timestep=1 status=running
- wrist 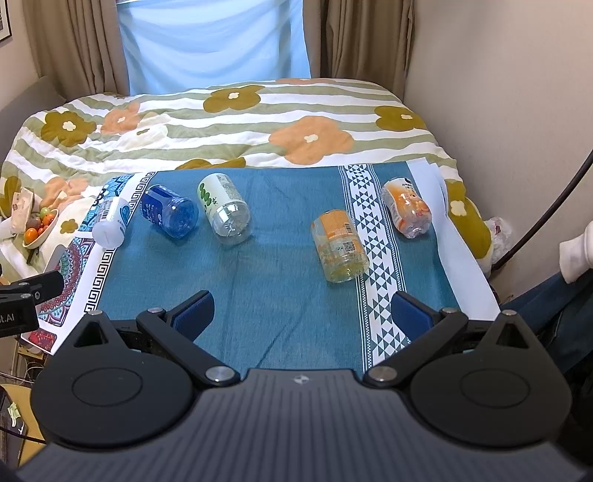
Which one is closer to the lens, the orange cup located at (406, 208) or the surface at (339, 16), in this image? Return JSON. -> {"estimate": "orange cup located at (406, 208)"}
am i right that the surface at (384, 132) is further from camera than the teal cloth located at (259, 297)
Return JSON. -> {"estimate": true}
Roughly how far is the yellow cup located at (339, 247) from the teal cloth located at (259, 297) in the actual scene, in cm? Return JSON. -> {"estimate_cm": 12.4}
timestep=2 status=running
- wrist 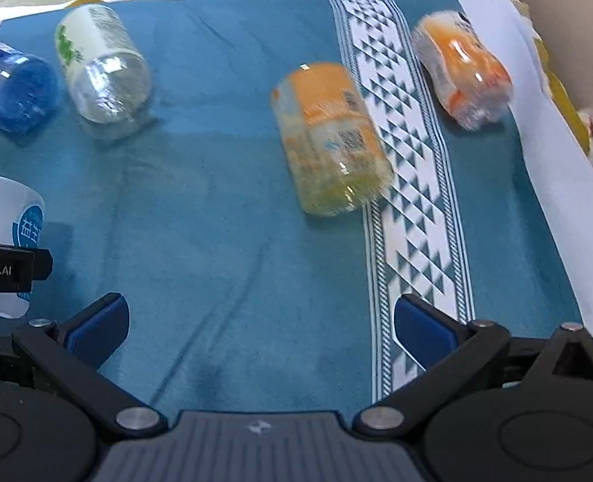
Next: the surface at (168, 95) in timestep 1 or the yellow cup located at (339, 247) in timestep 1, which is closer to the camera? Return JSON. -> {"estimate": "yellow cup located at (339, 247) in timestep 1"}
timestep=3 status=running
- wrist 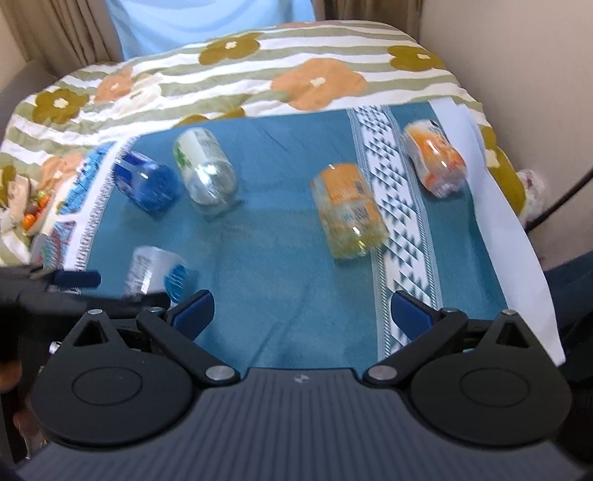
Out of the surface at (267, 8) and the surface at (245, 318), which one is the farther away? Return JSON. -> {"estimate": "surface at (267, 8)"}
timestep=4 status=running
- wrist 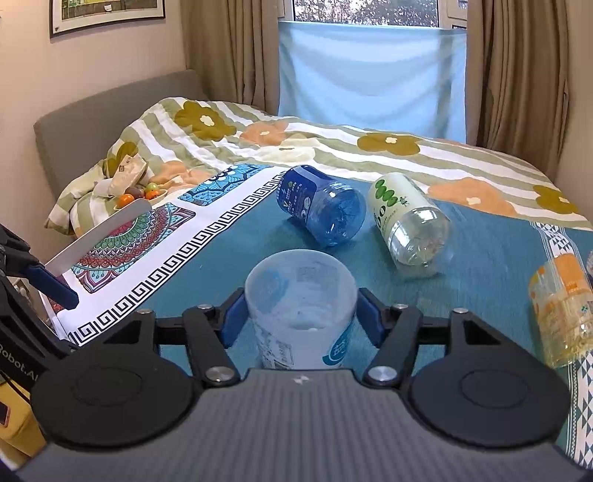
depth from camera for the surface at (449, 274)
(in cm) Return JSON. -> {"estimate_cm": 23.9}
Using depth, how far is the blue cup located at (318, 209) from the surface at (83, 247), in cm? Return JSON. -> {"estimate_cm": 29.5}
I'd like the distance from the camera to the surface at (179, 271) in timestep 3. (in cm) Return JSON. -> {"estimate_cm": 26.2}
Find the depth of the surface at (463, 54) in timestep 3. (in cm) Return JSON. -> {"estimate_cm": 78.6}
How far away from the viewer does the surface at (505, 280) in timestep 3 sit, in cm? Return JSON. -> {"estimate_cm": 20.7}
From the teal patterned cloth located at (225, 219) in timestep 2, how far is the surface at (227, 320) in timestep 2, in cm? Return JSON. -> {"estimate_cm": 6.7}
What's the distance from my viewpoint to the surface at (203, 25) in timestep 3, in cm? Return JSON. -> {"estimate_cm": 117.5}
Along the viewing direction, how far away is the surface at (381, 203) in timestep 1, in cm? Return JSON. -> {"estimate_cm": 47.0}
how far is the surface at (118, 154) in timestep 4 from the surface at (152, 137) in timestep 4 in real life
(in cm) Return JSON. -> {"estimate_cm": 17.6}
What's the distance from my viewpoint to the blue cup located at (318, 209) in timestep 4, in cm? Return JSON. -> {"estimate_cm": 26.4}
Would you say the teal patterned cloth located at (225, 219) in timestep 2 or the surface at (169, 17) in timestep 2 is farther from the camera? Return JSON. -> {"estimate": "surface at (169, 17) in timestep 2"}
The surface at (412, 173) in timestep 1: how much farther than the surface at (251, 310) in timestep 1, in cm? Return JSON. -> {"estimate_cm": 17.2}
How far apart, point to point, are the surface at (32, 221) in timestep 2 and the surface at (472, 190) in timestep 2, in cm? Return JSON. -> {"estimate_cm": 29.8}
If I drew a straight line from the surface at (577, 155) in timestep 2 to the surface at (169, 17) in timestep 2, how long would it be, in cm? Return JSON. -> {"estimate_cm": 37.3}
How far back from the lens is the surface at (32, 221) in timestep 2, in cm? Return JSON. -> {"estimate_cm": 20.9}
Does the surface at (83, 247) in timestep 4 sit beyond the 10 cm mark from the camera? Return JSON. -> {"estimate": true}
